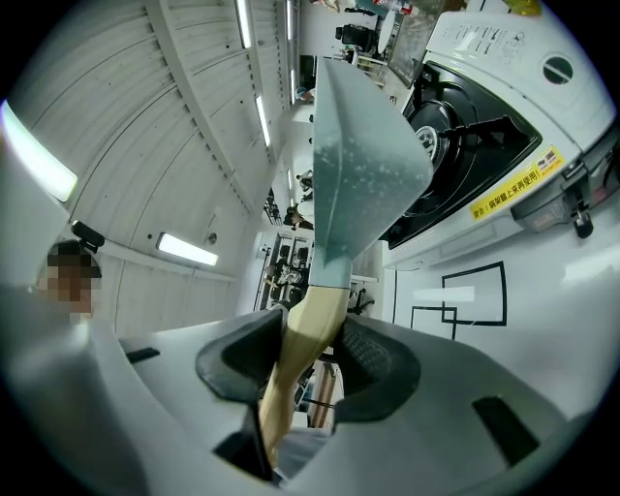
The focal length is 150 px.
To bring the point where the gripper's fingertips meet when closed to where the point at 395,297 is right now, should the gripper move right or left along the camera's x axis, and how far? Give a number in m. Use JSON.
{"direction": "right", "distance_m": 0.204}

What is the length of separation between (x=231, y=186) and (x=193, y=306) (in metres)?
2.58

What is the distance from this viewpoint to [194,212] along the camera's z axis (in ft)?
6.61

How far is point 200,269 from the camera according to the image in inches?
85.75

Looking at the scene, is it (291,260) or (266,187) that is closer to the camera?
(291,260)

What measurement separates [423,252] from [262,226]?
4.22 meters

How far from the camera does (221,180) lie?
2508 millimetres

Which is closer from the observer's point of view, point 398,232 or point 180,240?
point 398,232

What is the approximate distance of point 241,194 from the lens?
10.639ft

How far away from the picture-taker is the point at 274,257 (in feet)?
11.61

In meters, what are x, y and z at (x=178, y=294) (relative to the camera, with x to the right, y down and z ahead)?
(-2.133, 0.817, 1.834)

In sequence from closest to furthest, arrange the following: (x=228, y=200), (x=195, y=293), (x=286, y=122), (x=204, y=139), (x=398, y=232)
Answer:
(x=398, y=232)
(x=204, y=139)
(x=195, y=293)
(x=228, y=200)
(x=286, y=122)

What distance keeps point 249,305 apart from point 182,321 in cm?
247.8

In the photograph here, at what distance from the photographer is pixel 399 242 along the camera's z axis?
0.20m

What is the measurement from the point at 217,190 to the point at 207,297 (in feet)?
7.31

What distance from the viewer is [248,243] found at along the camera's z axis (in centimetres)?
389.9

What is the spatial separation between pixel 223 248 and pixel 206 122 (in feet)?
8.19

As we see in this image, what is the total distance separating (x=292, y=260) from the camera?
342.0 cm

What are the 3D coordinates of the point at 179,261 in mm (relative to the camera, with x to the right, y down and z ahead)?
(-1888, 250, 1700)

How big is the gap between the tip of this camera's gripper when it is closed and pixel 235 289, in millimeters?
4075

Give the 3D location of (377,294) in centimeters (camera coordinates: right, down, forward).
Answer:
(93.1, 69.5, 186.0)

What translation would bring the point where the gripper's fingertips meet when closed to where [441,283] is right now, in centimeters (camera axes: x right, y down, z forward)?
(21.5, 1.0, 7.5)

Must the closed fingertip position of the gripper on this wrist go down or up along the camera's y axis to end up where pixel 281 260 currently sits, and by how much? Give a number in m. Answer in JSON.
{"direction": "down", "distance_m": 0.320}

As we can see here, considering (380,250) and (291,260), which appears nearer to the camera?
(380,250)

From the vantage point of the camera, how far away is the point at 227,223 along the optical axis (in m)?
3.07

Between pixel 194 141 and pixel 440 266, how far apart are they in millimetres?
2849

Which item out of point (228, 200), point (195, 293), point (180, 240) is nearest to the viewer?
point (180, 240)
